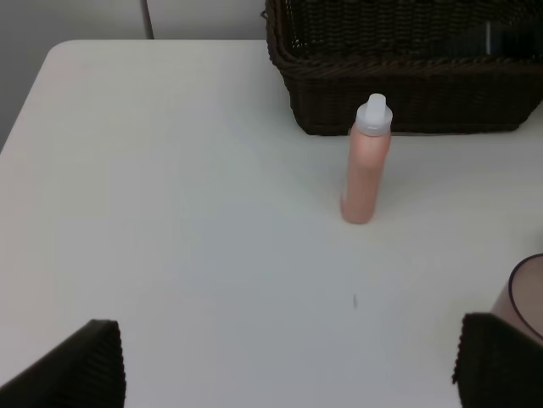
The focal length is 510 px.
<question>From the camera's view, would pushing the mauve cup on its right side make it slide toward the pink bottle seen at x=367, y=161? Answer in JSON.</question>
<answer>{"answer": "yes"}</answer>
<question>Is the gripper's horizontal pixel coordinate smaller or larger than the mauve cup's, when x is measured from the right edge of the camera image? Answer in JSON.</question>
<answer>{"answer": "larger"}</answer>
